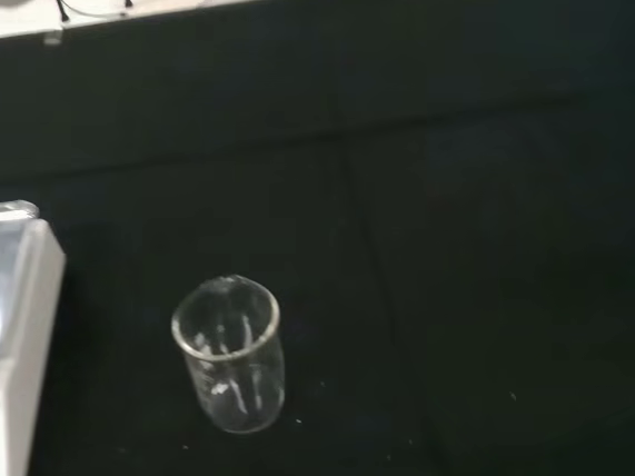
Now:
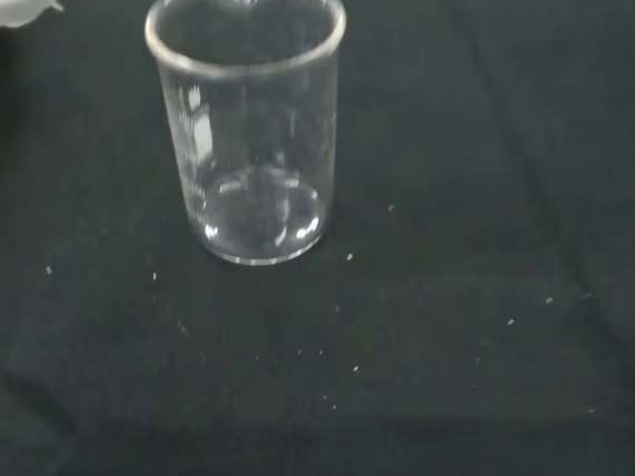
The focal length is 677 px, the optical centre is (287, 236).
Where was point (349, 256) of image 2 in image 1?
[299, 421]
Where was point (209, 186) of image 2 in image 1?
[215, 395]
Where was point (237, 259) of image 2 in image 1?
[236, 431]
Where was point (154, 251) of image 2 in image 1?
[187, 430]
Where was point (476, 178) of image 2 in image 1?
[373, 354]
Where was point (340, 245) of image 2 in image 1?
[295, 411]
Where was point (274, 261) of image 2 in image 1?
[258, 429]
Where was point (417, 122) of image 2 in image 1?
[337, 316]
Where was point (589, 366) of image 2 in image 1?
out of view
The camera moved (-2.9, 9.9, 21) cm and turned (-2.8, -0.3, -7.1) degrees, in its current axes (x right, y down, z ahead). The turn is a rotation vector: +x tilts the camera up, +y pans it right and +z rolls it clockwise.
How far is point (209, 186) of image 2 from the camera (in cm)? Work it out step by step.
Match in image 1: (215, 395)
Lens distortion: small
Without the rotation = (215, 395) rotated by (2.8, 0.3, 7.1) degrees = (202, 351)
Shift in y = 351 - 186 = 165 px
Pixels from centre = 351 - 236 = 115 px
Depth = (focal length * move down - pixels from centre * move ahead) / shift = (677 * 9.9 - 115 * 21) / 165 = (6702.3 - 2415) / 165 = 4287.3 / 165 = 26.0 cm
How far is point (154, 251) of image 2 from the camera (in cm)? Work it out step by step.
Match in image 1: (187, 430)
Lens distortion: small
Without the rotation = (187, 430) rotated by (2.8, 0.3, 7.1) degrees = (171, 381)
Shift in y = 381 - 251 = 130 px
Pixels from centre = 381 - 236 = 145 px
Depth = (focal length * move down - pixels from centre * move ahead) / shift = (677 * 9.9 - 145 * 21) / 130 = (6702.3 - 3045) / 130 = 3657.3 / 130 = 28.1 cm
